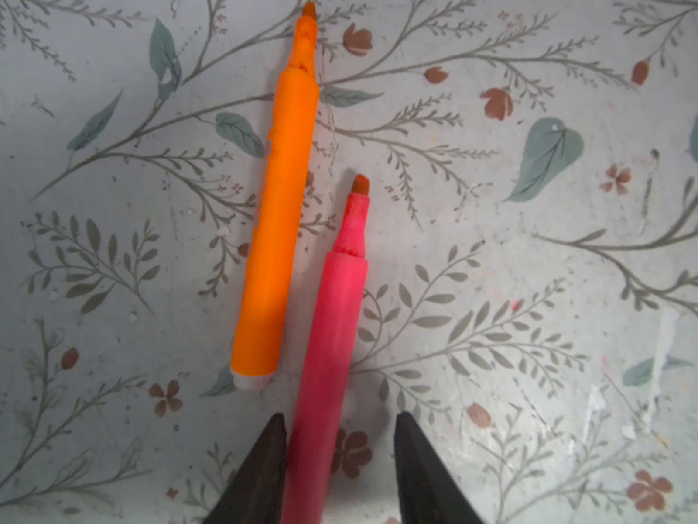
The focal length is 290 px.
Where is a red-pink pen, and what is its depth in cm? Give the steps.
Position in the image: (313, 363)
Endpoints: (307, 347), (352, 355)
Size in pixels = √((352 - 307)² + (355 - 347)²) = 46 px
Physical size ≈ 1.5 cm
Distance = focal length · physical size / size in pixels = 290 · 1.5 / 46 = 9.5 cm
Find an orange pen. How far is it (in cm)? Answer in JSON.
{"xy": [278, 217], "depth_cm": 9.4}
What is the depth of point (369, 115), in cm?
10.8
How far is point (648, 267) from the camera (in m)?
0.104
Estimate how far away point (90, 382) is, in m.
0.108
